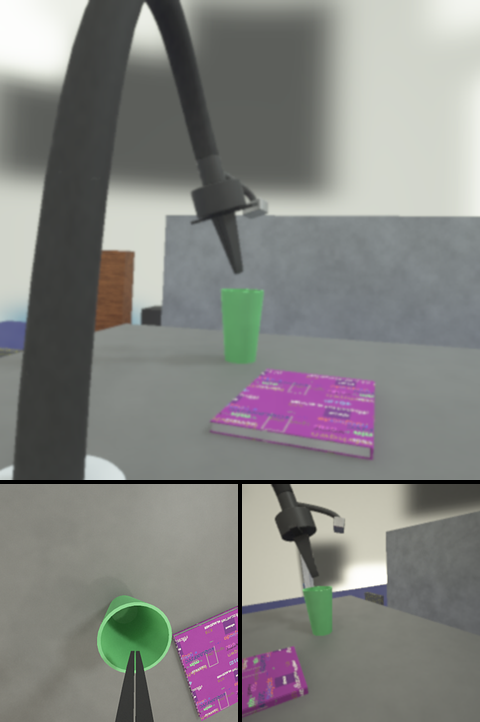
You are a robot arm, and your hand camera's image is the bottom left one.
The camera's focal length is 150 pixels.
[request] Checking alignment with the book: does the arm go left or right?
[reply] Right.
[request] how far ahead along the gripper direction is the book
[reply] 129 mm.
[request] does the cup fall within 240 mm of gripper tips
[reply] Yes.
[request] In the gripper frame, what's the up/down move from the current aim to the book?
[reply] Down: 148 mm.
